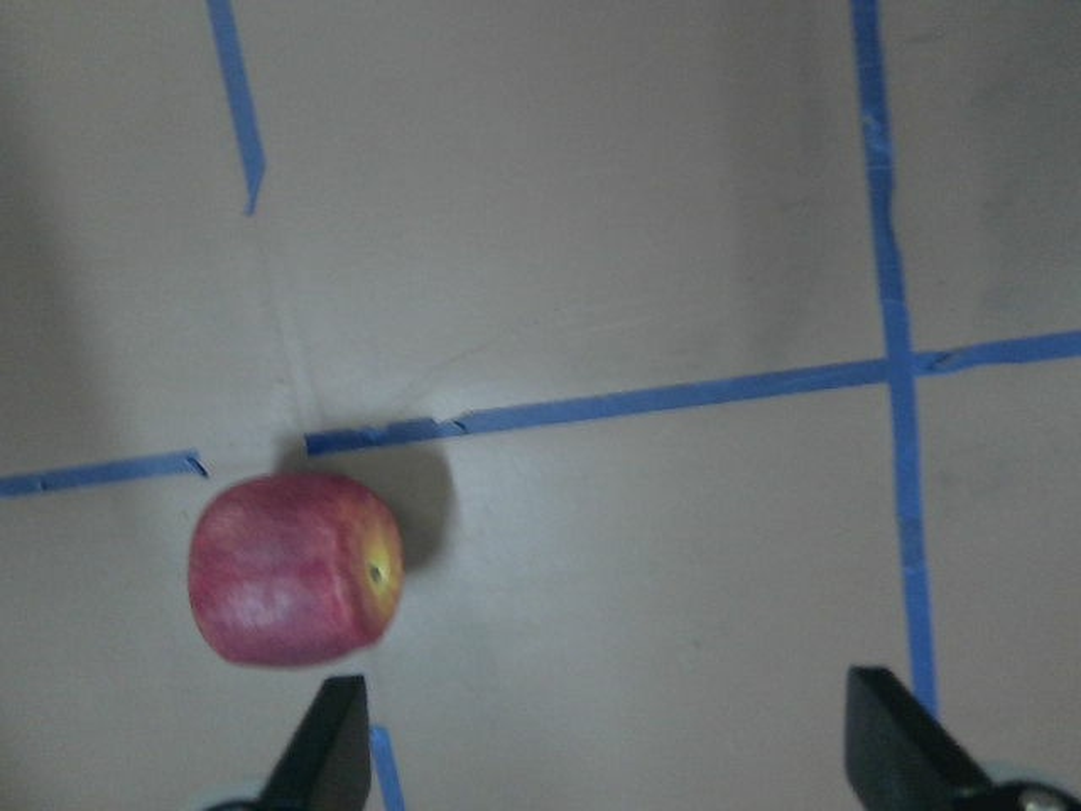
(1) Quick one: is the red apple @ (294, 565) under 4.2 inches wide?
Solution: Yes
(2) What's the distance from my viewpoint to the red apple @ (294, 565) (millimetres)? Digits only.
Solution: 282
